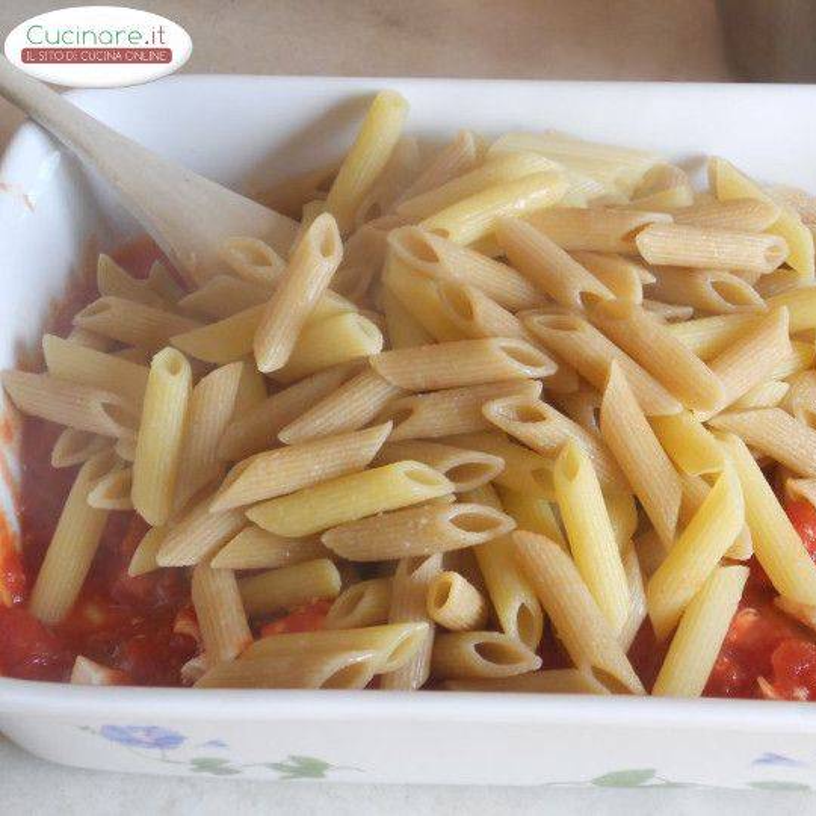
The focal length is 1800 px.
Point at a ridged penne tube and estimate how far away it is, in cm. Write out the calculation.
Pixel: (349, 499)
Opposite edges: (228, 511), (445, 476)
Size in the image = sqrt((445 - 228)**2 + (511 - 476)**2) = 220 px
Real size ~ 5.4 cm
Depth = focal length * real size / size in the image = 1800 * 5.4 / 220 = 44.2 cm
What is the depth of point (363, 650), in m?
0.418
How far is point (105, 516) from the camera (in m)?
0.472
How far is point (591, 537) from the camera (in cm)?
44.0
